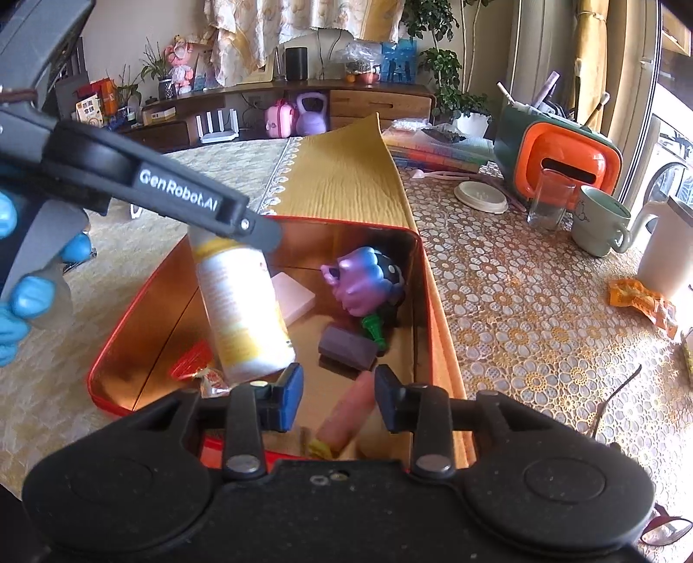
The span of the purple toy @ (367, 280) from edge to edge is 5 cm.
Looking through the camera, the green mug @ (600, 219) is about 30 cm away.
